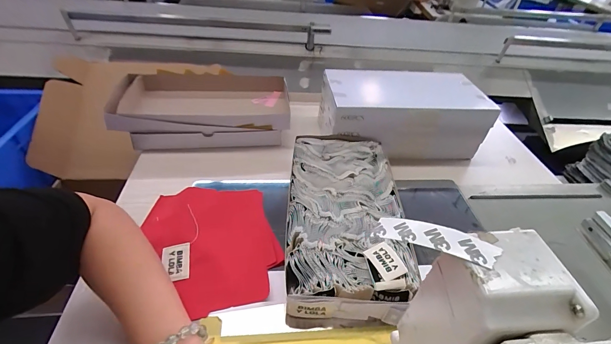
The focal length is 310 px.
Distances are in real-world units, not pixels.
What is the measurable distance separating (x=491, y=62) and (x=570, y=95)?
19.41 inches

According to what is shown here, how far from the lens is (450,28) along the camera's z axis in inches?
58.60

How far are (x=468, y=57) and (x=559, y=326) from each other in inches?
52.66

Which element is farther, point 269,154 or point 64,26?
point 64,26

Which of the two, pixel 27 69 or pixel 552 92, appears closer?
pixel 27 69

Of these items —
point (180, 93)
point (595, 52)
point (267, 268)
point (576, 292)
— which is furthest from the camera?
point (595, 52)

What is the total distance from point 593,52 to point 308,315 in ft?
5.510

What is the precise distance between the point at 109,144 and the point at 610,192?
1.131 metres

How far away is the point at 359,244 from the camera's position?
400mm

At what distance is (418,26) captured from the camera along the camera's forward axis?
1469mm

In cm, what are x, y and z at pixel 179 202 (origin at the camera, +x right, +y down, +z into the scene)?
(-19.3, 4.6, 47.1)

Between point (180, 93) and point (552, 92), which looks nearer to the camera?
point (180, 93)

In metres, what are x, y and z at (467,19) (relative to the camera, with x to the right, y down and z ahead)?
(0.966, -0.911, 1.828)

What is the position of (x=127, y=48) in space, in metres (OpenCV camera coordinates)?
(-0.575, -0.398, 0.990)

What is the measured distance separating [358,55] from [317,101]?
46.6cm

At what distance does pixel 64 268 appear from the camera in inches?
11.91

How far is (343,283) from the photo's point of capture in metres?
0.356

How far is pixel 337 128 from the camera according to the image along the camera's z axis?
0.561 metres

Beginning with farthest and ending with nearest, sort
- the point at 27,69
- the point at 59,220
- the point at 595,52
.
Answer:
the point at 595,52, the point at 27,69, the point at 59,220

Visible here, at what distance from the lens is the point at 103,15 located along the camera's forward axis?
938 millimetres

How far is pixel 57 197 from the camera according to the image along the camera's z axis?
1.006 ft

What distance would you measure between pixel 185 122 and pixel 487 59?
121.8 cm

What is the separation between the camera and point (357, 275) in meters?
0.365
